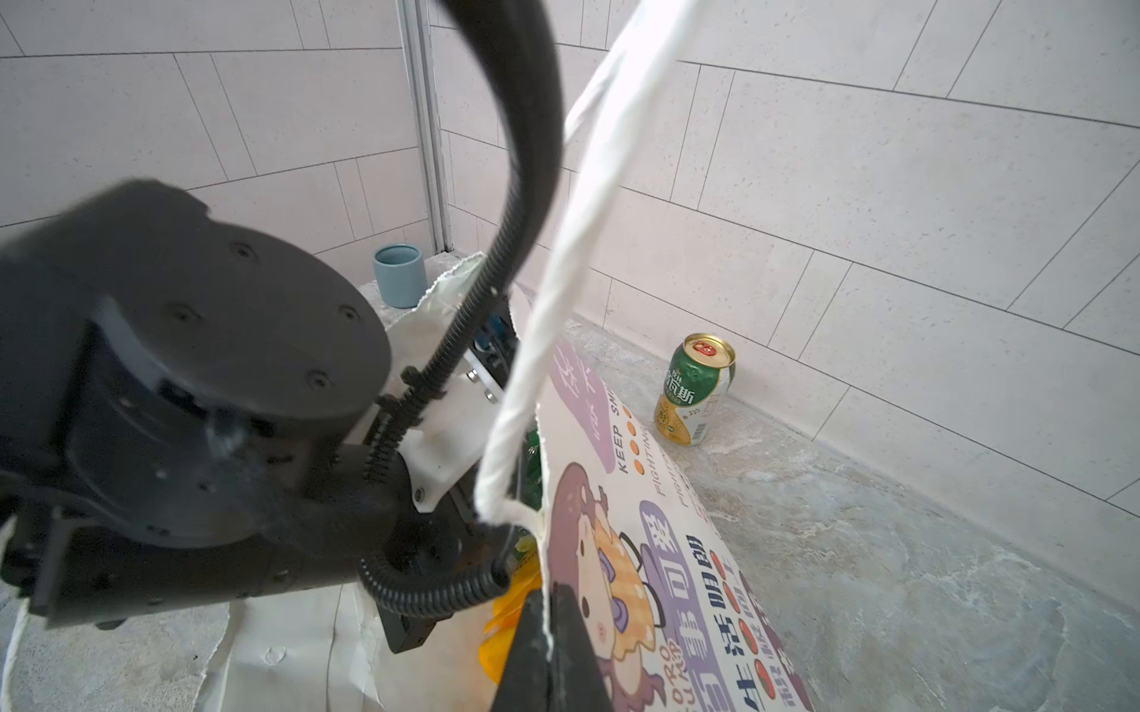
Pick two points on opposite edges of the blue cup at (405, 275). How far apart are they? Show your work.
Physical span ≈ 7.3 cm
Edges: (377, 281), (425, 271)
Span in pixels = √((425 − 377)² + (281 − 271)²) = 49 px
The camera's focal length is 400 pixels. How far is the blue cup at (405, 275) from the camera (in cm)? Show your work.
Distance = focal length × physical span ÷ span in pixels = 400 × 7.3 ÷ 49 = 59.6 cm
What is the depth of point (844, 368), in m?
0.461
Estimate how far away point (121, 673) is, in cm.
29.6
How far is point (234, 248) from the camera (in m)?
0.103
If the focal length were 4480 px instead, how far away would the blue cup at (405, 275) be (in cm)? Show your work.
Distance = focal length × physical span ÷ span in pixels = 4480 × 7.3 ÷ 49 = 667.4 cm
